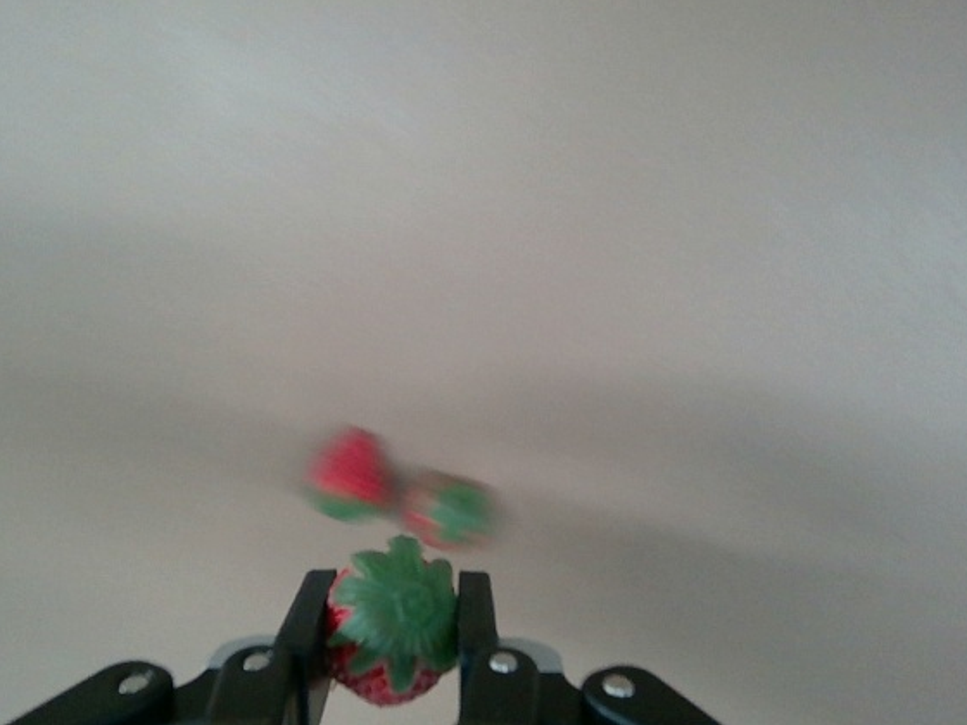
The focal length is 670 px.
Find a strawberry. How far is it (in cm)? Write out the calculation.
Position in the image: (392, 603)
Edge pixels: (388, 543), (393, 705)
Apparent span = sqrt((393 - 388)**2 + (705 - 543)**2) = 162 px
Real span ~ 3.4 cm
Depth = focal length * real span / apparent span = 670 * 3.4 / 162 = 14.1 cm
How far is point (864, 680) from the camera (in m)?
0.30
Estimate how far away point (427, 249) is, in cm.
27.9
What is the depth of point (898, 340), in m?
0.27
